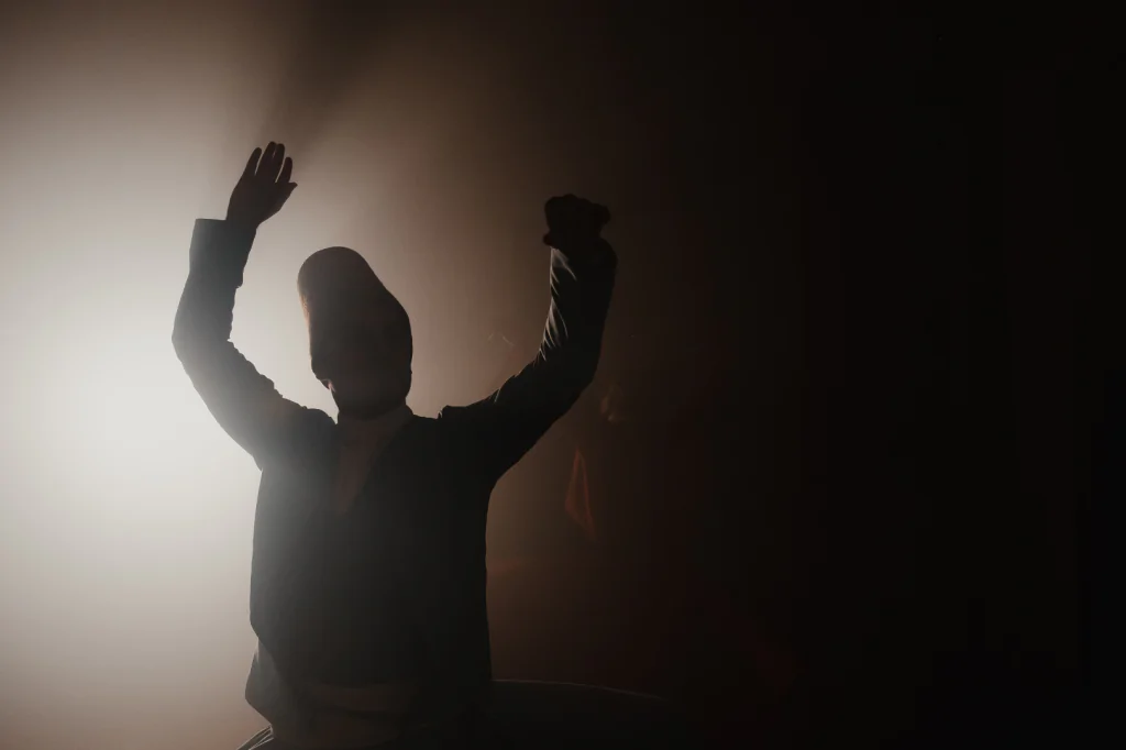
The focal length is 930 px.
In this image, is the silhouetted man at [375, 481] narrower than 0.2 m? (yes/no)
no
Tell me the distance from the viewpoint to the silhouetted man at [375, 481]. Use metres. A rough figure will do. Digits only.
1.7
